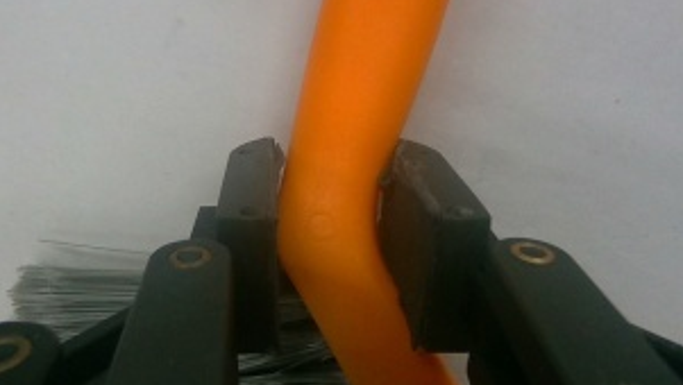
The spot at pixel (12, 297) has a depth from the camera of 10.5 centimeters.
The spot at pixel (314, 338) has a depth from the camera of 9.4 centimeters.
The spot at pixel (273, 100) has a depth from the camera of 11.7 centimeters.
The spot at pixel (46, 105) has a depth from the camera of 11.4 centimeters.
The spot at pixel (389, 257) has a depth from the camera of 8.9 centimeters.
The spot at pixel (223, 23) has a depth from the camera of 12.0 centimeters.
